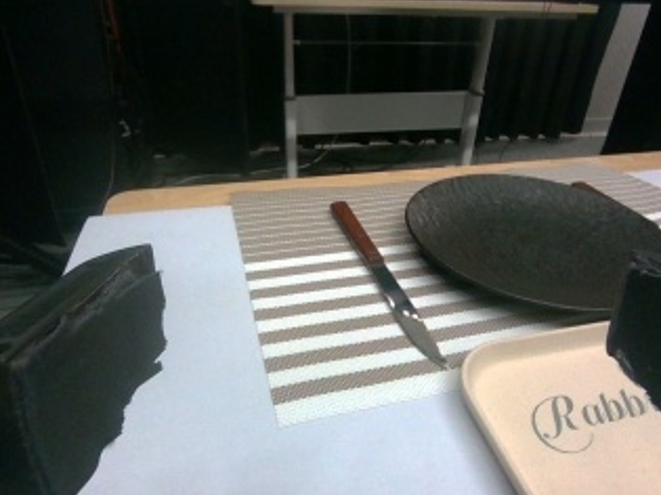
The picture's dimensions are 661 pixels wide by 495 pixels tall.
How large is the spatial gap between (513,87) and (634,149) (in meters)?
1.00

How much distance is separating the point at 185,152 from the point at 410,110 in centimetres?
94.1

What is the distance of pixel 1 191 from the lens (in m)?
1.25

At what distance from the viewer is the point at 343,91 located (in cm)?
197.5

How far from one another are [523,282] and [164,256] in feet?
0.88

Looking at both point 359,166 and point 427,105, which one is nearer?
point 427,105

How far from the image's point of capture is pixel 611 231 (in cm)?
37.6

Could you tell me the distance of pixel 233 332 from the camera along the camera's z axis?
286 mm

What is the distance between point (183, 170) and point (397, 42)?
3.488ft

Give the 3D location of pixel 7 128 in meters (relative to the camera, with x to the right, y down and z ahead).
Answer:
(-0.824, -0.303, 1.175)

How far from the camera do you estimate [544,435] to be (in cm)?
22.2

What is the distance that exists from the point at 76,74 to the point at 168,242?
44.49 inches

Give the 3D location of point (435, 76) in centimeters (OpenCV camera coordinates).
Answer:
(48.4, -78.8, 208.5)

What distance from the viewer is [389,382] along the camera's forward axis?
252 millimetres

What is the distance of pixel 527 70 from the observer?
2281 mm

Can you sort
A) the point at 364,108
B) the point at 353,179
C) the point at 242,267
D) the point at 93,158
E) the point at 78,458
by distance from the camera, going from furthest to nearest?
the point at 364,108 → the point at 93,158 → the point at 353,179 → the point at 242,267 → the point at 78,458

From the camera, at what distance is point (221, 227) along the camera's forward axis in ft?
1.30

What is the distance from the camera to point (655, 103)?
138.2 centimetres

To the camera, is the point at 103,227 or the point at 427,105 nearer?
the point at 103,227

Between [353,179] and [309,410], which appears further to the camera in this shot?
[353,179]

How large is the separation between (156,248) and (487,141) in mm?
2395

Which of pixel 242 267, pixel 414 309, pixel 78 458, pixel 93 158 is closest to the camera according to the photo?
pixel 78 458

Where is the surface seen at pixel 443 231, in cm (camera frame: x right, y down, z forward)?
(9.3, -1.3, 37.4)
